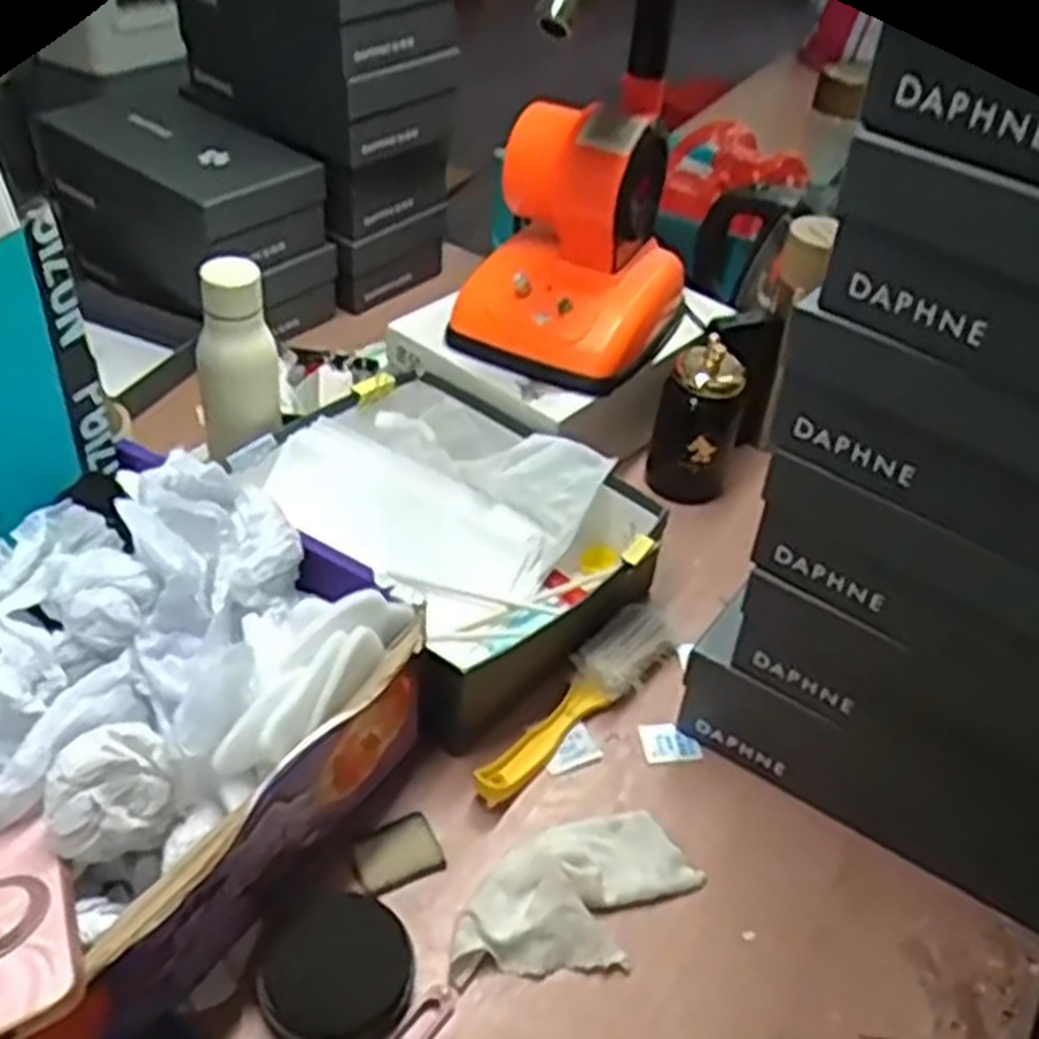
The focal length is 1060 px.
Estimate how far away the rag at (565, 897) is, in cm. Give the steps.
Edge pixels: (458, 915), (702, 886)
Physical span across the line of sight ≈ 16.5 cm
Span in the image = √((702 - 458)² + (915 - 886)²) = 246 px
Distance = focal length · physical span / span in the image = 1060 · 16.5 / 246 = 71.1 cm
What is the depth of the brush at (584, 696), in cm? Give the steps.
Edge pixels: (475, 789), (664, 618)
Physical span across the line of sight ≈ 19.8 cm
Span in the image = √((664 - 475)² + (789 - 618)²) = 255 px
Distance = focal length · physical span / span in the image = 1060 · 19.8 / 255 = 82.3 cm
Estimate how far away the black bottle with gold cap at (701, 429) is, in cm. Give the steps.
Edge pixels: (717, 334), (674, 502)
Physical span across the line of sight ≈ 16.5 cm
Span in the image = √((717 - 674)² + (502 - 334)²) = 173 px
Distance = focal length · physical span / span in the image = 1060 · 16.5 / 173 = 101.1 cm
